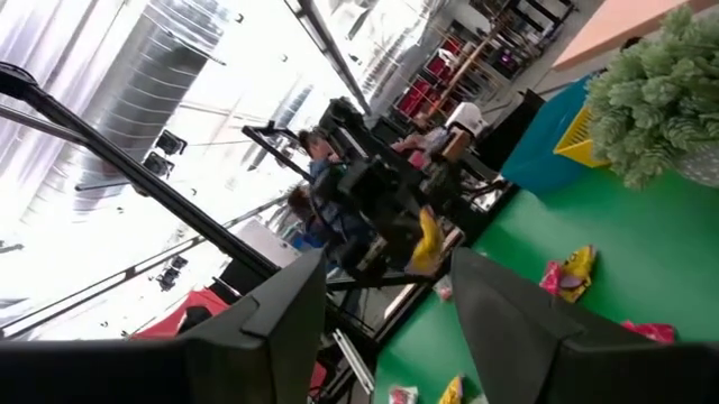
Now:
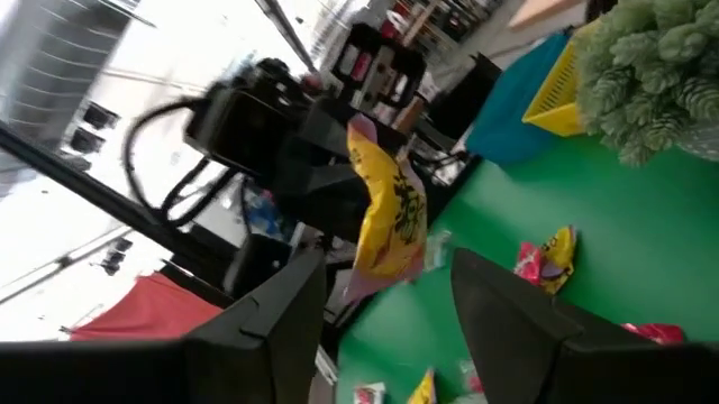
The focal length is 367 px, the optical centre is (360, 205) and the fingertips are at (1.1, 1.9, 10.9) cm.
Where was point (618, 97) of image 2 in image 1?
[618, 131]
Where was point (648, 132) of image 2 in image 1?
[642, 160]
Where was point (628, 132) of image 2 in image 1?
[631, 161]
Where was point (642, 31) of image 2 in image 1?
[634, 80]
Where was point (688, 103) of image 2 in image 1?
[670, 137]
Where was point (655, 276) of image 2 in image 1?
[658, 285]
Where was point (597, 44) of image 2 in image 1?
[601, 88]
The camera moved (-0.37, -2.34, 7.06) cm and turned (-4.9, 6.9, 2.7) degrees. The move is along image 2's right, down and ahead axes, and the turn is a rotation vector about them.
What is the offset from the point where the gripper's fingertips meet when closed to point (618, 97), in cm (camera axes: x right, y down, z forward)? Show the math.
Same point in image 1: (618, 131)
Lens distortion: small
Without the rotation = (618, 131) rotated by (4.9, -6.9, -2.7) degrees = (557, 94)
Parallax in x = 557 - 618 = -61 px
Pixels from centre = 557 - 360 = 197 px
Depth = (focal length · move right - pixels from centre · move ahead) / parallax = (367 · (-0.37) - 197 · 7.06) / (-61) = (-135.79 - 1390.82) / (-61) = -1526.61 / (-61) = 25.0 cm
Right of the camera ≈ 17.8 cm
Down from the camera ≈ -7.5 cm
Offset = (right, down, depth) - fingertips = (17.8, -7.5, 25.0) - (1.1, 1.9, 10.9) = (16.7, -9.4, 14.1) cm
If I closed now, would that point be between the fingertips? no
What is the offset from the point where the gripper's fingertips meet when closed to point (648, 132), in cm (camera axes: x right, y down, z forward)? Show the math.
Same point in image 1: (642, 160)
Lens distortion: small
Without the rotation = (642, 160) rotated by (4.9, -6.9, -2.7) degrees = (578, 121)
Parallax in x = 578 - 648 = -70 px
Pixels from centre = 578 - 360 = 218 px
Depth = (focal length · move right - pixels from centre · move ahead) / parallax = (367 · (-0.37) - 218 · 7.06) / (-70) = (-135.79 - 1539.08) / (-70) = -1674.87 / (-70) = 23.9 cm
Right of the camera ≈ 19.0 cm
Down from the camera ≈ -4.8 cm
Offset = (right, down, depth) - fingertips = (19.0, -4.8, 23.9) - (1.1, 1.9, 10.9) = (17.9, -6.7, 13.0) cm
If I closed now, would that point be between the fingertips? no
